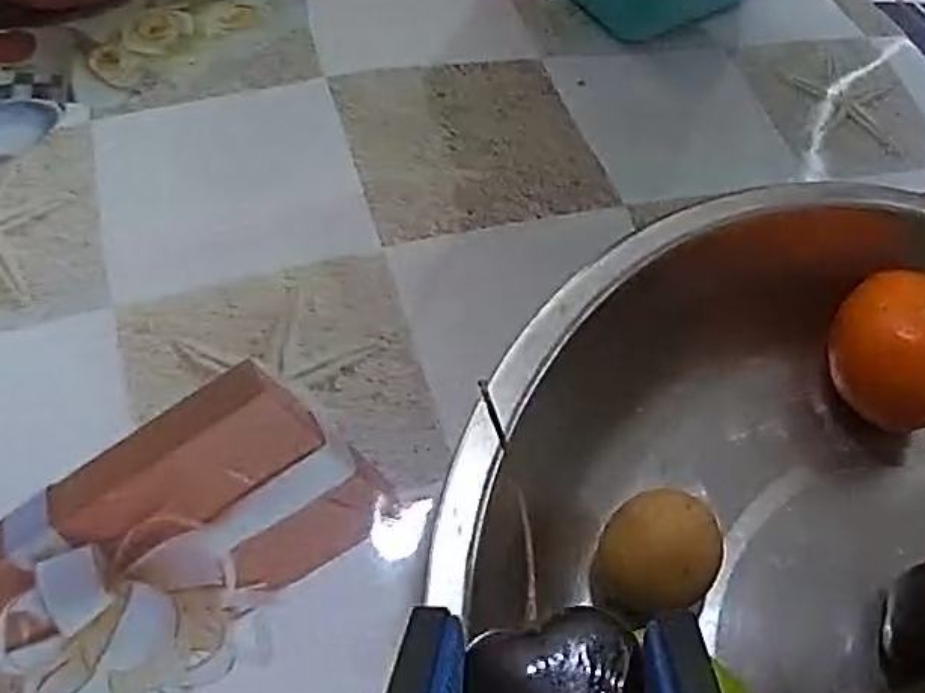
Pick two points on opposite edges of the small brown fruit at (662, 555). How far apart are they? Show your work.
Physical size: about 2.6 cm
Endpoints: (601, 527), (715, 580)
Apparent size = sqrt((715 - 601)^2 + (580 - 527)^2) = 126 px
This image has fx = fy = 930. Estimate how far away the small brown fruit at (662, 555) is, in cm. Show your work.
Distance from the camera = focal length * physical size / apparent size = 930 * 2.6 / 126 = 19.2 cm
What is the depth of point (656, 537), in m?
0.183
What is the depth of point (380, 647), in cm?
18.1
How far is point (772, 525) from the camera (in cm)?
21.4
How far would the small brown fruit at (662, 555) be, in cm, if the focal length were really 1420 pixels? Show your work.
Distance from the camera = focal length * physical size / apparent size = 1420 * 2.6 / 126 = 29.3 cm
